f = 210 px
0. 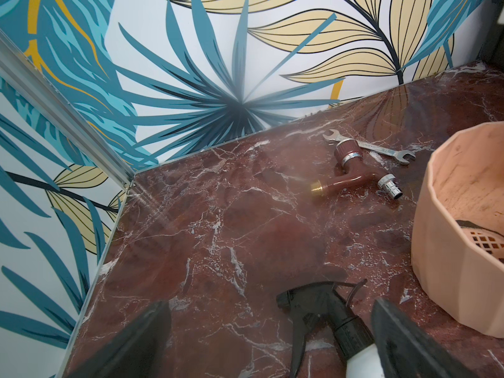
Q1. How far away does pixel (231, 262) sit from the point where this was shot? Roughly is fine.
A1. 11 in.

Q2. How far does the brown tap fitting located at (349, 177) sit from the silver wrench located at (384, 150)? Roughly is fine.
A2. 4 in.

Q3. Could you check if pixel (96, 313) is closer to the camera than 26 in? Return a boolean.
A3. True

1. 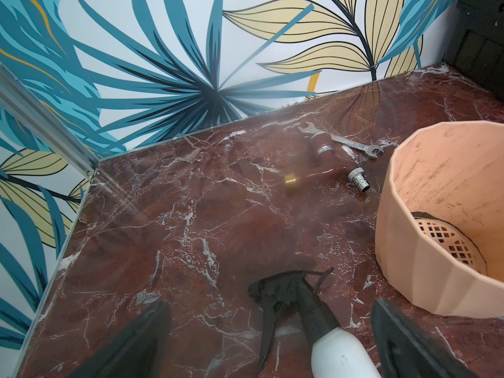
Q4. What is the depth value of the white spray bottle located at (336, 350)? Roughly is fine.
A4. 6 in.

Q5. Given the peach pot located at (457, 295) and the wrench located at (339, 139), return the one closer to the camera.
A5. The peach pot.

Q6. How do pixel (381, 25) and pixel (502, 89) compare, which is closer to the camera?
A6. Pixel (502, 89).

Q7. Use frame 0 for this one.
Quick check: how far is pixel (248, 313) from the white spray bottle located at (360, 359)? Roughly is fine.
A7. 5 in.

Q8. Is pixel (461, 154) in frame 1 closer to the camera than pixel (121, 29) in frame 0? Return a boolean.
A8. True

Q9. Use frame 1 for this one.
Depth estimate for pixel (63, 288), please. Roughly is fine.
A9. 12 in.

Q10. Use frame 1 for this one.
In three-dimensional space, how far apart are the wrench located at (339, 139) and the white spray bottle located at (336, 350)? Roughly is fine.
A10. 11 in.

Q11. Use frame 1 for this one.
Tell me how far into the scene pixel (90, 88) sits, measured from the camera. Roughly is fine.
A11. 16 in.

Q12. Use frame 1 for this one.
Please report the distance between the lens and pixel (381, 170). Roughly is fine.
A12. 12 in.

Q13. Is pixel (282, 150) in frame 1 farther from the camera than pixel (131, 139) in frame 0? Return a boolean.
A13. False

